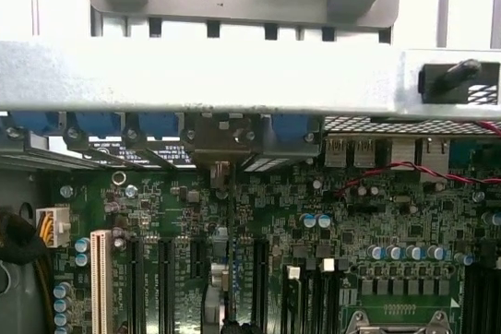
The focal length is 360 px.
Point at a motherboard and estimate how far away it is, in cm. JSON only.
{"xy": [338, 256], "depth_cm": 23.9}
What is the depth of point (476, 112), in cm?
8.7
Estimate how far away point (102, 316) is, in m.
0.227
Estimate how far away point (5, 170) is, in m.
0.193
